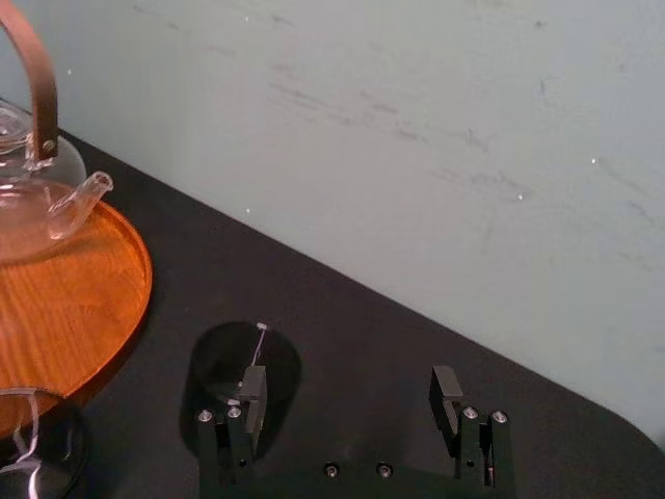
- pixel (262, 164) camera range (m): 0.464
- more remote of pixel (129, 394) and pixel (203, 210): pixel (203, 210)
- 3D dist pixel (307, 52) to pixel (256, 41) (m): 0.058
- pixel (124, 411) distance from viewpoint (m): 0.249
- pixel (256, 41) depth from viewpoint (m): 0.416
